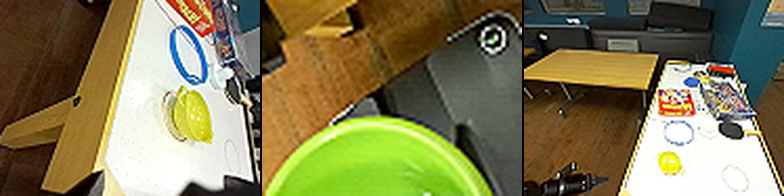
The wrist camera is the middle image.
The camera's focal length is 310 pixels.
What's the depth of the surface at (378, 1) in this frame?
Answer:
108.3 centimeters.
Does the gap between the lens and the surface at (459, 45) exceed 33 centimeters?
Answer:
Yes.
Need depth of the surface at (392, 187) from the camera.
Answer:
18.4 centimeters.
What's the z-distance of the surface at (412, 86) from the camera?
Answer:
79.8 centimeters.
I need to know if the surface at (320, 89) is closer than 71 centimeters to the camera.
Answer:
No.
